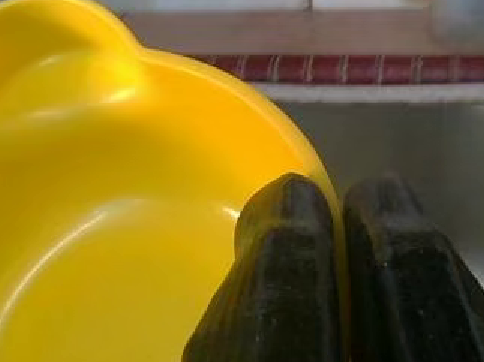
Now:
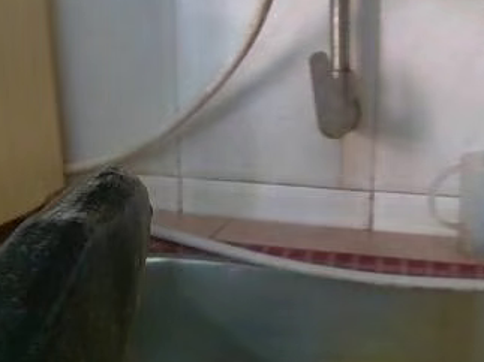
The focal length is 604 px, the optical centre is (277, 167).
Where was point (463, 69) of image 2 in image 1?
out of view
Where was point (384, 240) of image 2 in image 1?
[328, 25]
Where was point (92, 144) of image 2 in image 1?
out of view
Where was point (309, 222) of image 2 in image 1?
[226, 7]
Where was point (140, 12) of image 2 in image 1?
out of view
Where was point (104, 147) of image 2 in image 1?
out of view
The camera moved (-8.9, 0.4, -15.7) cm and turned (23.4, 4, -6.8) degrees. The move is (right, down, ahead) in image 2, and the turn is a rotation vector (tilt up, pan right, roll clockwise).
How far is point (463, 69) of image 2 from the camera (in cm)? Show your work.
In image 1: out of view, so can't triangulate
Estimated depth: about 49.8 cm
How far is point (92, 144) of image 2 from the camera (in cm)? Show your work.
In image 1: out of view, so can't triangulate
Estimated depth: about 60.4 cm
